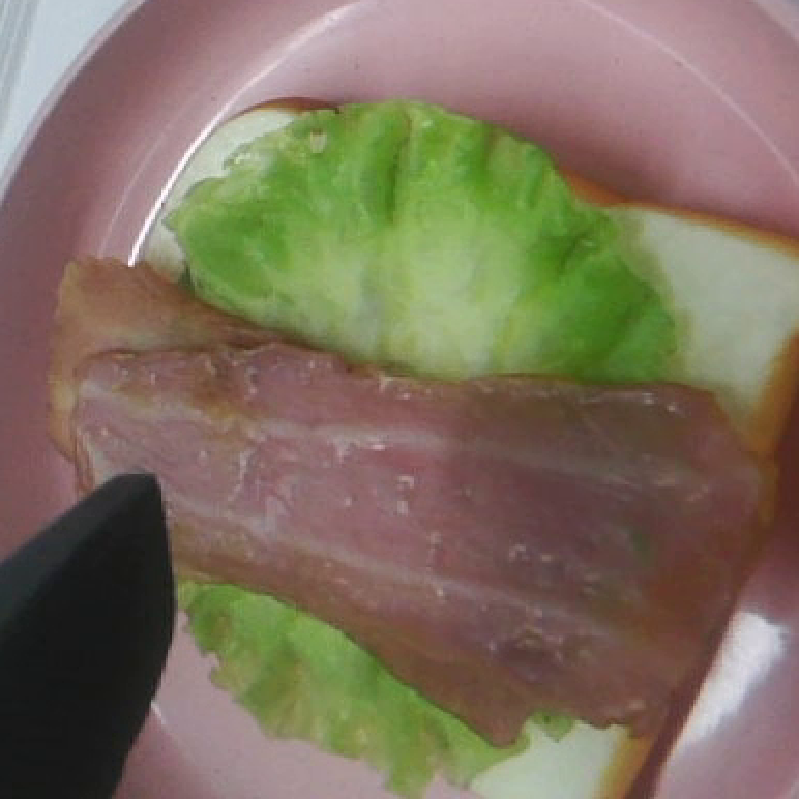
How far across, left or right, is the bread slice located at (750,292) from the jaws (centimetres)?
Right by 4.2 centimetres.
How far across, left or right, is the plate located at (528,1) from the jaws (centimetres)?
Right by 1.1 centimetres.
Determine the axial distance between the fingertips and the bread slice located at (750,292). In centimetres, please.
4.1 centimetres.
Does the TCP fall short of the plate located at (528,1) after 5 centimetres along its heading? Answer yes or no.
Yes.
